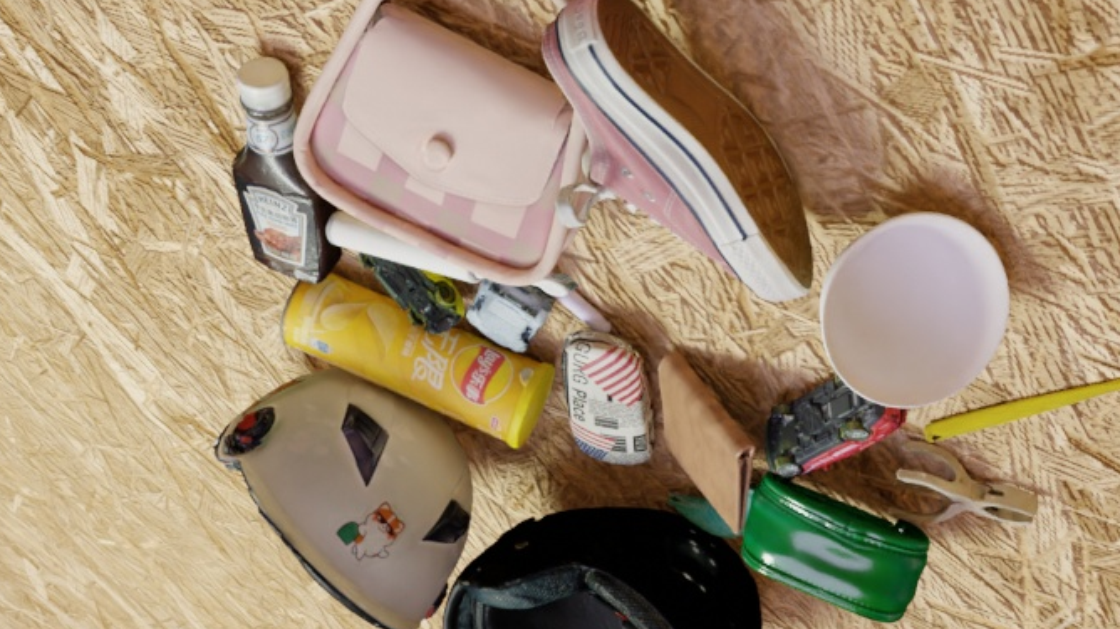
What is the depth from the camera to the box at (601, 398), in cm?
117.4
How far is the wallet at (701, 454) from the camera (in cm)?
113.5
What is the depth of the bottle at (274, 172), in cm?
114.2
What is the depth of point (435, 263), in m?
1.076
